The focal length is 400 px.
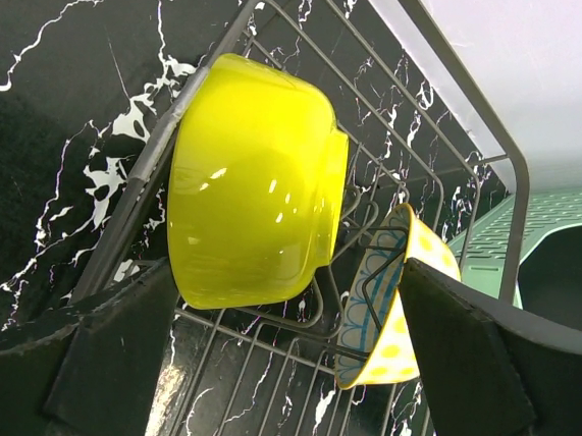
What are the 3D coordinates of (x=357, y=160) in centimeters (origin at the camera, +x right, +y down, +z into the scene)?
(5.8, -5.1, 35.2)

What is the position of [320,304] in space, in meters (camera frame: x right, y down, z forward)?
(0.023, 0.067, 0.311)

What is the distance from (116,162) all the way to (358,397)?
0.269m

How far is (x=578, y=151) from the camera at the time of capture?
17.76 inches

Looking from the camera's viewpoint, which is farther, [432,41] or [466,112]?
[466,112]

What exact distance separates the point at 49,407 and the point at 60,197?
0.514 feet

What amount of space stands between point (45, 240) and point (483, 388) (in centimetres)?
20.0

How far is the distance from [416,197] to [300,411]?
233 mm

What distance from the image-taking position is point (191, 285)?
0.144 m

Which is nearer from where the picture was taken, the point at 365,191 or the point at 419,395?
the point at 365,191

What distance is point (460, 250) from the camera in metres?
0.419

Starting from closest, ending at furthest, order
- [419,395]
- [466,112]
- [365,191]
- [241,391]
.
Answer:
[241,391], [365,191], [419,395], [466,112]

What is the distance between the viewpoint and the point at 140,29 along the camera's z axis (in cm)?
23.2

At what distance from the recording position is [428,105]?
1.418 feet

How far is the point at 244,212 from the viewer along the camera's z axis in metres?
0.133

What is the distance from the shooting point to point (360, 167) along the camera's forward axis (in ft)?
1.163

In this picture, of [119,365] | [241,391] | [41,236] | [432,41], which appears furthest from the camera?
[241,391]

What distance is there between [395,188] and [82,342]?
0.341m

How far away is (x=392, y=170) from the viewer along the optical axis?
385mm

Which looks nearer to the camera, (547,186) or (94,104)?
(94,104)

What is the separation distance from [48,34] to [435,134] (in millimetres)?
371

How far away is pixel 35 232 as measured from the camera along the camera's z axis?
195mm

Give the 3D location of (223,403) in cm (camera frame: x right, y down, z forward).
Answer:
(-4.4, 12.1, 25.8)
